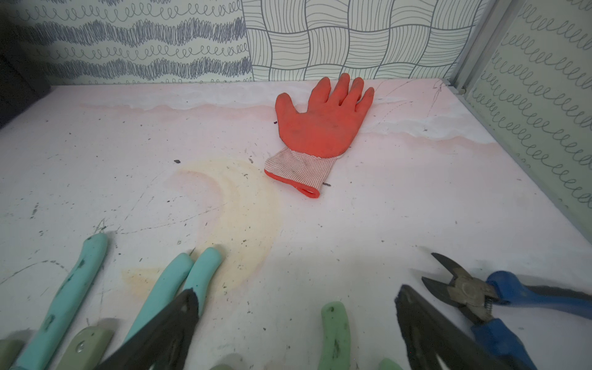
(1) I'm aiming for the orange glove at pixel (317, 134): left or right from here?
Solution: Right
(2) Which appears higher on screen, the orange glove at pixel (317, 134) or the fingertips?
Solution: The orange glove at pixel (317, 134)
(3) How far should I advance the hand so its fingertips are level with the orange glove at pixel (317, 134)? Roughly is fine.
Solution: 0.18 m
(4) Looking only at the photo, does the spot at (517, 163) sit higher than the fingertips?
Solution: Yes
